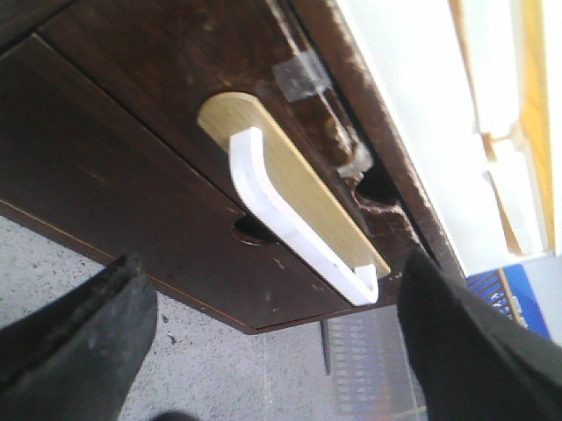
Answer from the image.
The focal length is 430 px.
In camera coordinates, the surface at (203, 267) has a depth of 0.299 m.
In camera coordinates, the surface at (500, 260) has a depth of 0.313 m.
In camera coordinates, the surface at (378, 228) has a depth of 0.266 m.
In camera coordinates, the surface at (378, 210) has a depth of 0.250 m.
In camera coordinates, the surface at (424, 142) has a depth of 0.210 m.
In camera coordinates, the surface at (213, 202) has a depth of 0.235 m.
